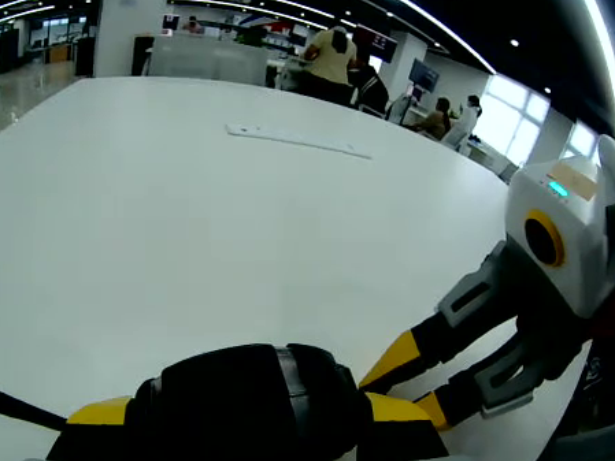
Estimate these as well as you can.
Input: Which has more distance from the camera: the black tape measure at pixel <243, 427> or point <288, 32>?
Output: point <288, 32>
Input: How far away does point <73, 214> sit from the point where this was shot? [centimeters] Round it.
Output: approximately 20 centimetres
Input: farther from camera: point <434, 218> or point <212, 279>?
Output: point <434, 218>
